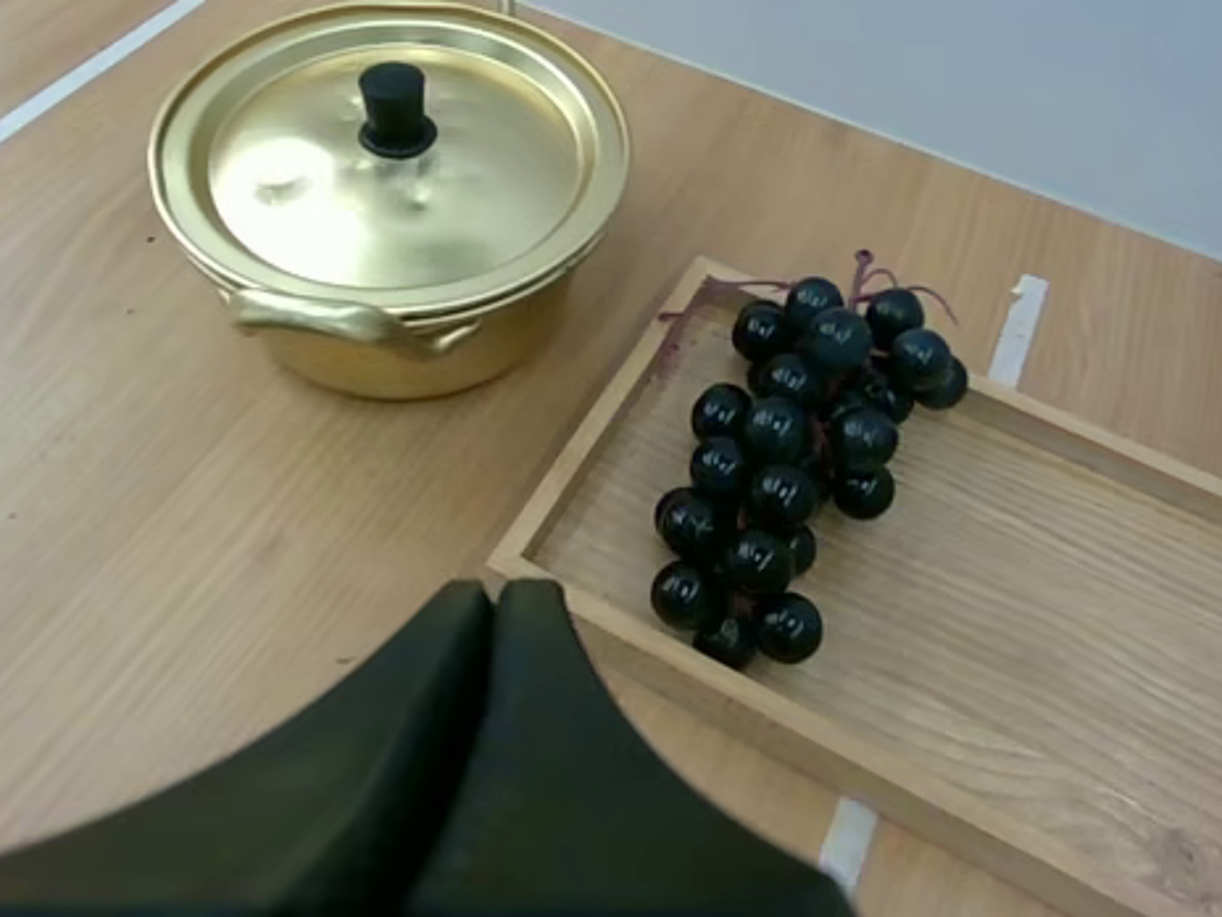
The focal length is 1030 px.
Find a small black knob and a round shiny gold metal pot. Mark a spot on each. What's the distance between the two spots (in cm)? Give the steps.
Small black knob: pixel (393, 106), depth ~ 34.8 cm
Round shiny gold metal pot: pixel (464, 351), depth ~ 36.1 cm
Difference in the image plane ~ 8.7 cm
Depth difference = 36.1 - 34.8 = 1.3 cm
Total distance = sqrt(difference in the image plane**2 + depth difference**2) = sqrt(8.7**2 + 1.3**2) = 8.8 cm
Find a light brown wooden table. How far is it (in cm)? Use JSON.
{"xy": [32, 446], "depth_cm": 36.3}
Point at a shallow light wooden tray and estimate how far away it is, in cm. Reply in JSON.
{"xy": [1083, 604], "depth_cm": 34.6}
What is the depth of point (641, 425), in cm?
37.9
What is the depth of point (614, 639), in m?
0.311
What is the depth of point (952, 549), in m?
0.356
